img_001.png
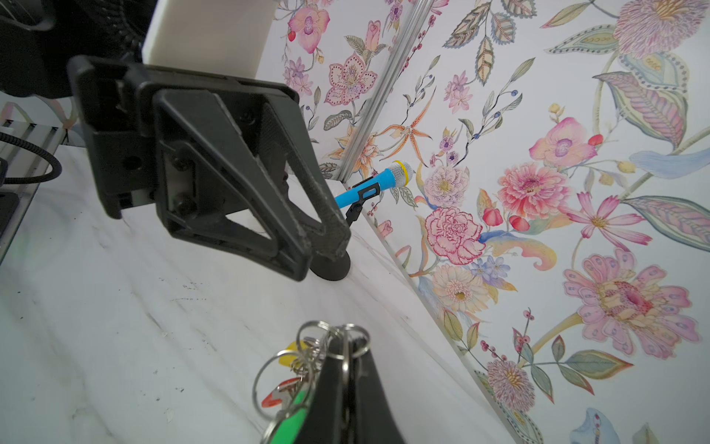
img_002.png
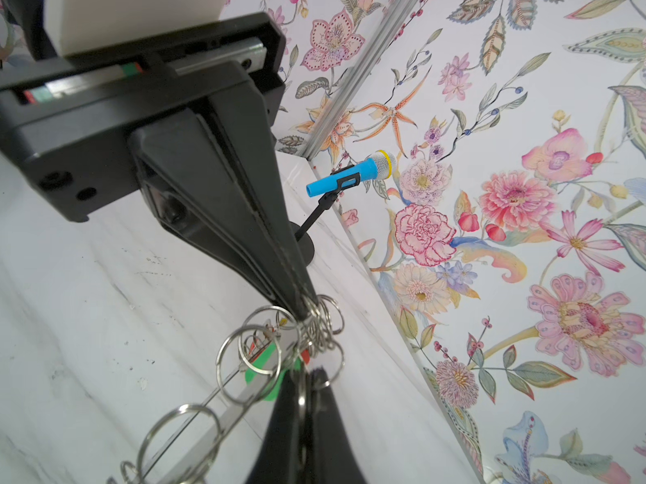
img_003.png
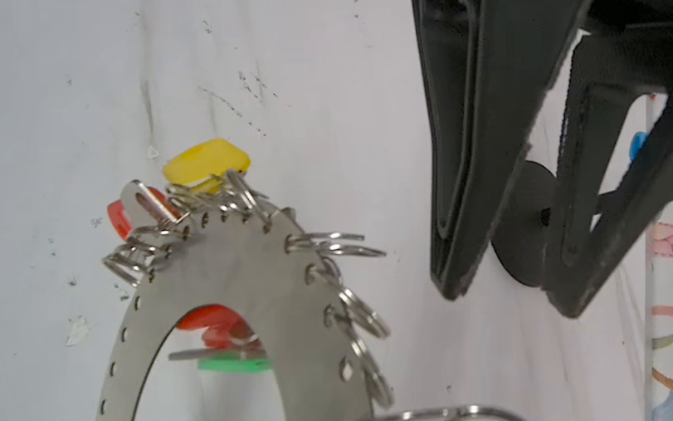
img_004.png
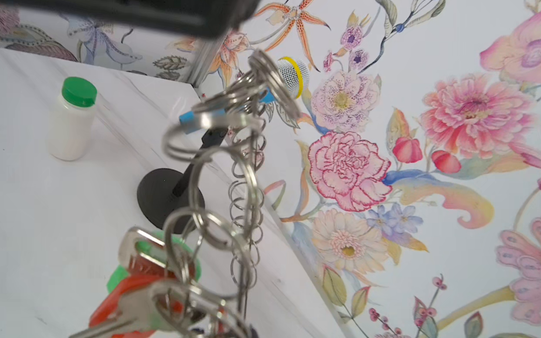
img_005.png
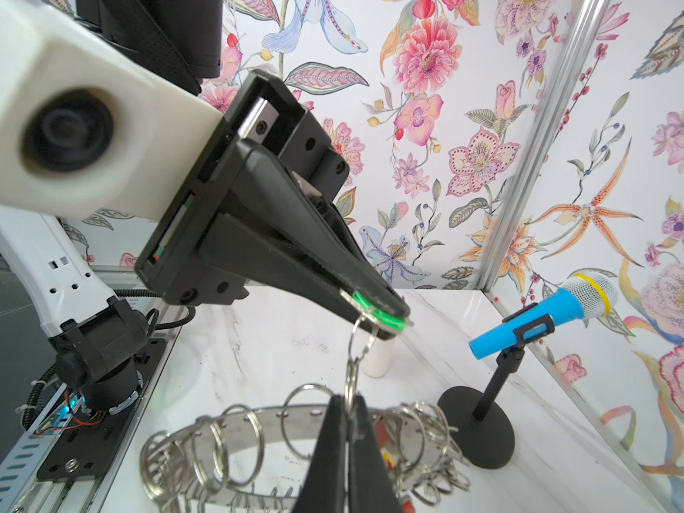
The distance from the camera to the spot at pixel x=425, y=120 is 613 mm.
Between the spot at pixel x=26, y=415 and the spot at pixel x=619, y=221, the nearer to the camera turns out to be the spot at pixel x=26, y=415.
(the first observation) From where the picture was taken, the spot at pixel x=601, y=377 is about 422 mm away.
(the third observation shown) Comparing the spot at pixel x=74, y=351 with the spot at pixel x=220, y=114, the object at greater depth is the spot at pixel x=220, y=114.
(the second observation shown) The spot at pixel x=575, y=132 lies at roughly 499 mm from the camera.
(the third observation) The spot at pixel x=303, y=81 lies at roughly 424 mm from the camera.
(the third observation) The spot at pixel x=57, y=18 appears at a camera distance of 354 mm.
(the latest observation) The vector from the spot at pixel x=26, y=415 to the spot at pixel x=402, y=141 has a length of 738 mm.
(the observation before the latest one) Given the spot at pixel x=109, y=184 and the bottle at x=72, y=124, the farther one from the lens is the spot at pixel x=109, y=184.
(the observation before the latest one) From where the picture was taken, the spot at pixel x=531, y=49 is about 435 mm away.
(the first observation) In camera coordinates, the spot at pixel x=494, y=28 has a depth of 568 mm.
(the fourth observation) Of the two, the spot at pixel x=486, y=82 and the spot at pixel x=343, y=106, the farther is the spot at pixel x=343, y=106.
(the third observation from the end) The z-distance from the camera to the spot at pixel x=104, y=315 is 337 mm.
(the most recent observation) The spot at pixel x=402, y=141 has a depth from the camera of 630 mm.
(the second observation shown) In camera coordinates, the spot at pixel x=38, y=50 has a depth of 90 mm.
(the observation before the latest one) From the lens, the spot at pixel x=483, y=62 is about 462 mm away.
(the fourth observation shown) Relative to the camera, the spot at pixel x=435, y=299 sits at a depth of 503 mm.
